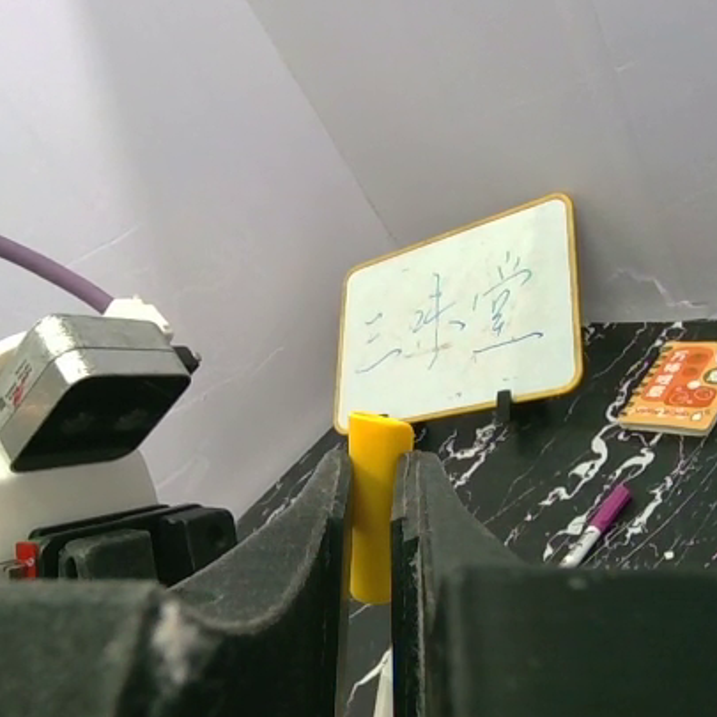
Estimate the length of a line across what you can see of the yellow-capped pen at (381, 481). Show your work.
True span ≈ 4.0 cm
Opposite edges: (381, 416), (381, 602)
Apparent span = 602 - 416 = 186 px
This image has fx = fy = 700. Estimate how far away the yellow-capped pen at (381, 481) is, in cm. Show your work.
Distance from the camera = focal length * true span / apparent span = 700 * 4.0 / 186 = 15.1 cm
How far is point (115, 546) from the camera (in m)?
0.185
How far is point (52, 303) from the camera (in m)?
0.705
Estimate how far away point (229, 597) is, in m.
0.071
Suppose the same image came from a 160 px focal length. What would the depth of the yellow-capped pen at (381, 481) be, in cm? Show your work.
Distance from the camera = focal length * true span / apparent span = 160 * 4.0 / 186 = 3.4 cm
